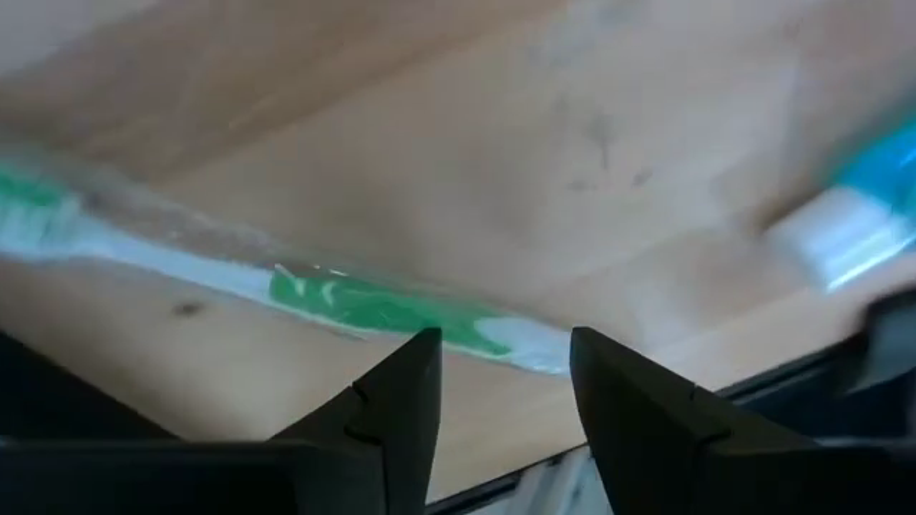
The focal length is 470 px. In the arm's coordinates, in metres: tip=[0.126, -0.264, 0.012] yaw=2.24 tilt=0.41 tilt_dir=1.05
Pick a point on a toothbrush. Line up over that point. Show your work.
Toothbrush: pixel (49, 231)
Going straight down, the gripper lands at: (489, 291)
Offset right in the picture ≈ -0.091 m
Offset up in the picture ≈ 0.032 m
Picture right, in the arm's axes = (cos(yaw), sin(yaw)) = (cos(2.24), sin(2.24)) = (-0.620, 0.784)
Picture up, in the arm's axes = (-sin(yaw), cos(yaw)) = (-0.784, -0.620)
Move = offset right · picture right + offset up · picture up = -0.091 · (-0.620, 0.784) + 0.032 · (-0.784, -0.620) = (0.031, -0.091) m
New position = tip + move = (0.126, -0.264) + (0.031, -0.091) = (0.157, -0.355) m
Distance to move = √(0.031² + (-0.091)²) = 0.096 m
Already lined up (within 0.02 m)? 0.096 ≥ 0.02, so no
